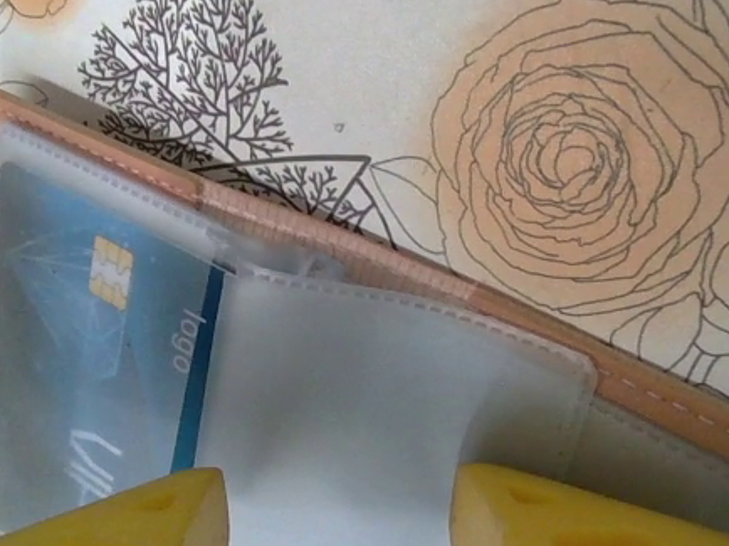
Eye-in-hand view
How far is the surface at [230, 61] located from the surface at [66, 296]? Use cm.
Somewhere around 5.3 cm.

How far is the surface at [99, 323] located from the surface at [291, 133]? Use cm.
Somewhere around 4.9 cm.

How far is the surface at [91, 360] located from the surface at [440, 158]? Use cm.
Somewhere around 7.4 cm.

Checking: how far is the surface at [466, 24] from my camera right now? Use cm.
8.3 cm or so.

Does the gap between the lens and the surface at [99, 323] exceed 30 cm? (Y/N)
N

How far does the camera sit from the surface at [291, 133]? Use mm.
I'd estimate 99 mm.

